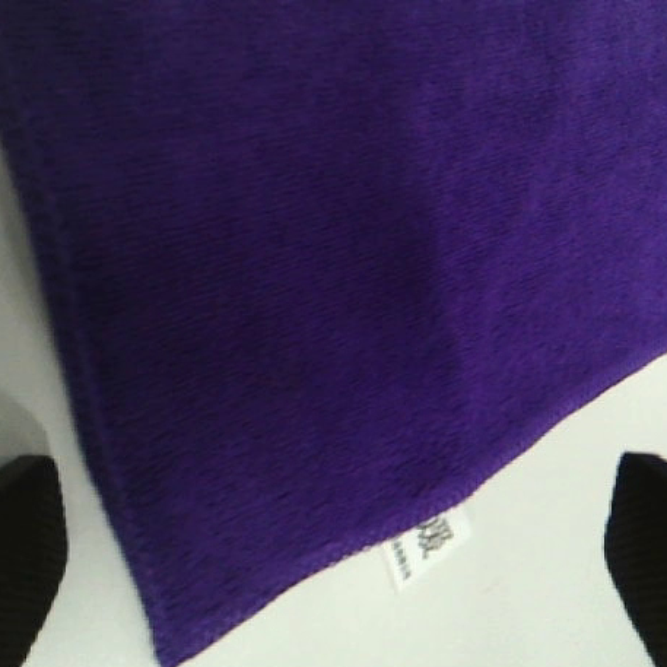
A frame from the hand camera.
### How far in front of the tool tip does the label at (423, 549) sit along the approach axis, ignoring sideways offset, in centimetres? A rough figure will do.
4 centimetres

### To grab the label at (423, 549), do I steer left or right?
Right

